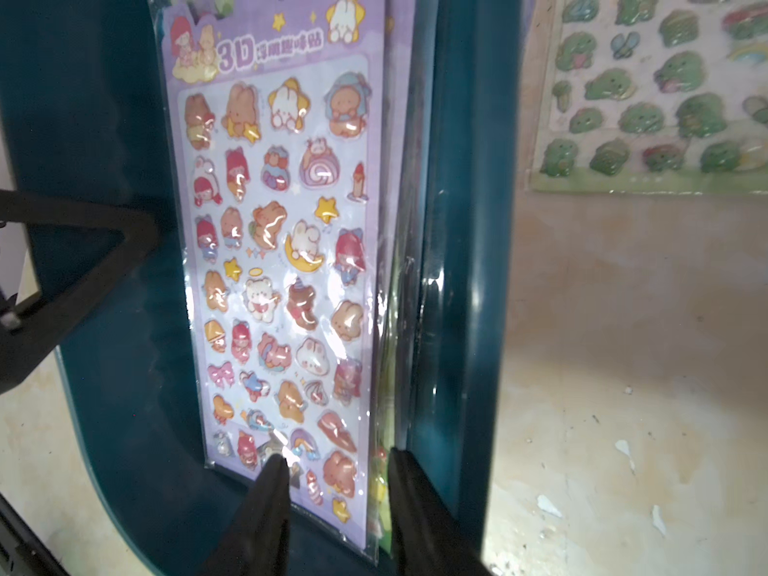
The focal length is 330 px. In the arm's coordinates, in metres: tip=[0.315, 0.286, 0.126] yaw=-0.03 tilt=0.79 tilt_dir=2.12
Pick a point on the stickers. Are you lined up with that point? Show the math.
Stickers: pixel (277, 253)
Going straight down, the gripper lands at: (386, 446)
Gap right in the image ≈ -0.037 m
Gap up in the image ≈ 0.069 m
Image right, in the arm's axes = (cos(yaw), sin(yaw)) = (cos(-0.03), sin(-0.03)) = (1.000, -0.030)
Image up, in the arm's axes = (-sin(yaw), cos(yaw)) = (0.030, 1.000)
Move = gap right * image right + gap up * image up = -0.037 * (1.000, -0.030) + 0.069 * (0.030, 1.000) = (-0.035, 0.070) m
Target = tip + move = (0.315, 0.286) + (-0.035, 0.070) = (0.280, 0.356) m
Distance to move = sqrt((-0.035)^2 + 0.070^2) = 0.078 m
Lined up (within 0.02 m)? 0.078 >= 0.02, so no
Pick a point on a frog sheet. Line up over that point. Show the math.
Frog sheet: pixel (673, 103)
Going straight down, the gripper lands at: (386, 446)
Gap right in the image ≈ 0.119 m
Gap up in the image ≈ 0.142 m
Image right, in the arm's axes = (cos(yaw), sin(yaw)) = (cos(-0.03), sin(-0.03)) = (1.000, -0.030)
Image up, in the arm's axes = (-sin(yaw), cos(yaw)) = (0.030, 1.000)
Move = gap right * image right + gap up * image up = 0.119 * (1.000, -0.030) + 0.142 * (0.030, 1.000) = (0.123, 0.138) m
Target = tip + move = (0.315, 0.286) + (0.123, 0.138) = (0.438, 0.424) m
Distance to move = sqrt(0.123^2 + 0.138^2) = 0.185 m
Lined up before moving (within 0.02 m)? 0.185 >= 0.02, so no
